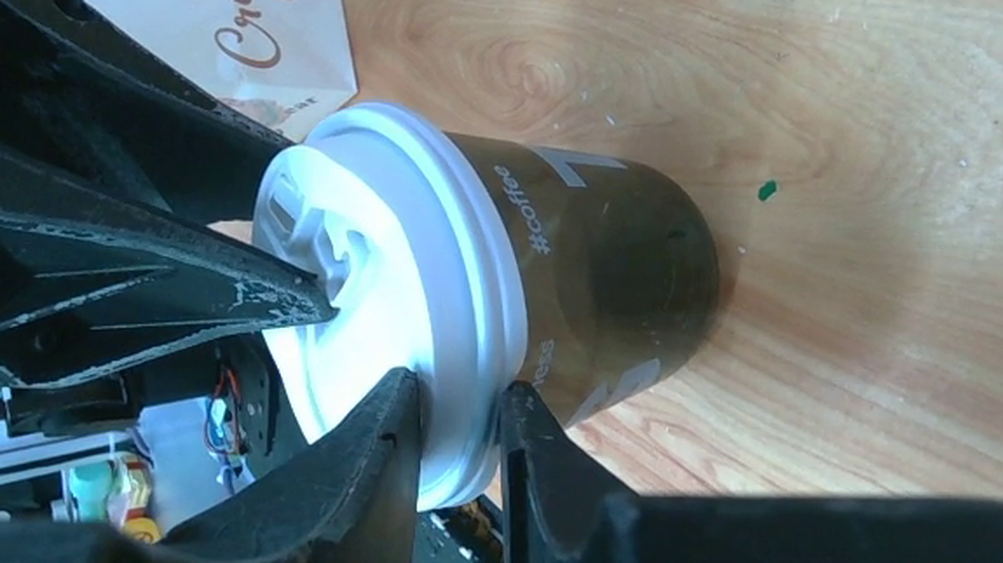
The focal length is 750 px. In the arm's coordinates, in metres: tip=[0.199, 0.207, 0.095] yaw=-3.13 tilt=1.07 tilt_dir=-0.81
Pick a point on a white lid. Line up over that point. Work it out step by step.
White lid: at (374, 210)
Where the gripper would land: (620, 350)
Offset right in the picture ≈ -0.009 m
Offset up in the picture ≈ 0.035 m
Picture right, in the arm's axes = (cos(yaw), sin(yaw)) = (cos(-3.13), sin(-3.13)) = (-1.000, -0.012)
Picture up, in the arm's axes = (-sin(yaw), cos(yaw)) = (0.012, -1.000)
Move = offset right × picture right + offset up × picture up = -0.009 × (-1.000, -0.012) + 0.035 × (0.012, -1.000) = (0.009, -0.035) m
New position = tip + move = (0.199, 0.207) + (0.009, -0.035) = (0.208, 0.172) m
Distance to move = √(0.009² + (-0.035)²) = 0.036 m
Lined up before moving (within 0.02 m)? 0.036 ≥ 0.02, so no
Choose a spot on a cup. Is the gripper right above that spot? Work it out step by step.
Cup: at (513, 258)
Where the gripper would land: (620, 350)
Offset right in the picture ≈ 0.010 m (measured in the arm's xy plane; from this camera angle, the point appears left of the landing spot)
Offset up in the picture ≈ 0.026 m
Picture right, in the arm's axes = (cos(yaw), sin(yaw)) = (cos(-3.13), sin(-3.13)) = (-1.000, -0.012)
Picture up, in the arm's axes = (-sin(yaw), cos(yaw)) = (0.012, -1.000)
Move = offset right × picture right + offset up × picture up = 0.010 × (-1.000, -0.012) + 0.026 × (0.012, -1.000) = (-0.010, -0.026) m
New position = tip + move = (0.199, 0.207) + (-0.010, -0.026) = (0.189, 0.181) m
Distance to move = √((-0.010)² + (-0.026)²) = 0.028 m
Lined up (within 0.02 m)? 0.028 ≥ 0.02, so no
